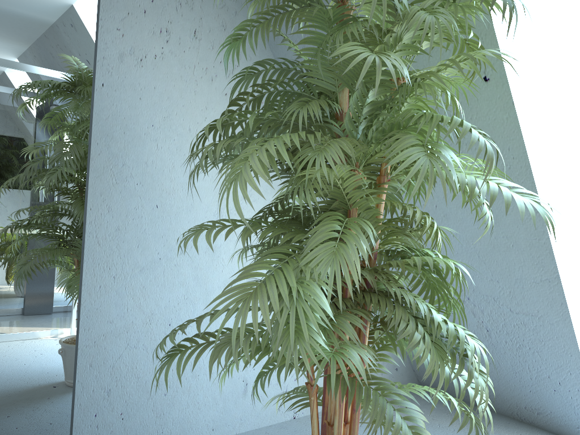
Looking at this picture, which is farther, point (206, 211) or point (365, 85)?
point (206, 211)

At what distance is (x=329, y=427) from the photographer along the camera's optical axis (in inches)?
53.7

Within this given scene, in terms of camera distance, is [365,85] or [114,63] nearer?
[365,85]

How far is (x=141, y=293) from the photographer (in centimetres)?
211

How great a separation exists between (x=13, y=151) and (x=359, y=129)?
127 cm

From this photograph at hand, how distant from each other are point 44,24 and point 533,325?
243cm

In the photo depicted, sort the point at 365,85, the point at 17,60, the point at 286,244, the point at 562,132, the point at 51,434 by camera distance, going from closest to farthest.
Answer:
the point at 286,244
the point at 365,85
the point at 17,60
the point at 51,434
the point at 562,132

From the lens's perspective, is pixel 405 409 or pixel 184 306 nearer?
pixel 405 409

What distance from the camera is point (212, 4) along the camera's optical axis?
2.27 m

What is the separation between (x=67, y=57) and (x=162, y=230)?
77cm

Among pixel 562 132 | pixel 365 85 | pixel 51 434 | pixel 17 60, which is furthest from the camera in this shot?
pixel 562 132

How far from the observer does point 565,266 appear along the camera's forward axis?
2.12m

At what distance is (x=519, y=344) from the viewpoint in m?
2.49

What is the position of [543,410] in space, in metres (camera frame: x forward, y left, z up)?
(2.65, -1.34, -1.02)

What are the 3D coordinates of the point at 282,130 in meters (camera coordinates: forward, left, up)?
(1.34, 0.02, 0.23)

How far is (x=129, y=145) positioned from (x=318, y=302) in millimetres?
1361

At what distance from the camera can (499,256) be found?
7.39 ft

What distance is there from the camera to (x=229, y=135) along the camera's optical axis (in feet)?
7.72

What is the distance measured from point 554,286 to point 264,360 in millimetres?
1385

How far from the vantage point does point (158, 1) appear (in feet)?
6.92

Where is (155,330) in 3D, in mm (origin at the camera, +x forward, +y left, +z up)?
(2155, 577, -485)

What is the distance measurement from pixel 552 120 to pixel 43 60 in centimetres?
196

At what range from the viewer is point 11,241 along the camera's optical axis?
5.93 ft
